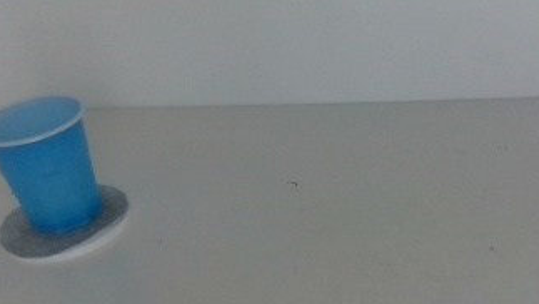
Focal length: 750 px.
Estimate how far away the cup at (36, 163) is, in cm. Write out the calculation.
Real size ~ 8.8 cm
Endpoints: (24, 102), (51, 233)
Apparent size = sqrt((51 - 24)**2 + (233 - 102)**2) = 134 px
Depth = focal length * real size / apparent size = 750 * 8.8 / 134 = 49.3 cm
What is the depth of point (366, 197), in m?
0.540
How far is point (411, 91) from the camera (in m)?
0.664
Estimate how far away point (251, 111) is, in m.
0.679
